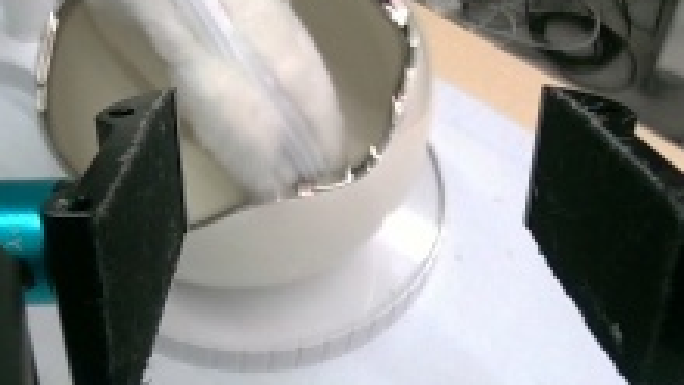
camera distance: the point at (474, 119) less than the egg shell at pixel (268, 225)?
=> no
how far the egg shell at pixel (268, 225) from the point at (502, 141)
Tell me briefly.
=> Straight line: 189 millimeters.
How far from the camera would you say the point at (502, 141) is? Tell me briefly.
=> The depth is 346 millimeters.
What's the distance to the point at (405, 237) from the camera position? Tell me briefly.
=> I'd estimate 281 millimeters.
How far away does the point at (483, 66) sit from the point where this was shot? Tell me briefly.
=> Roughly 391 millimeters.
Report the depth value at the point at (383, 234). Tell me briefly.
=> Roughly 279 millimeters from the viewpoint.
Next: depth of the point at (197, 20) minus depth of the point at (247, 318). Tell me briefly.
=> My estimate is -90 millimeters.
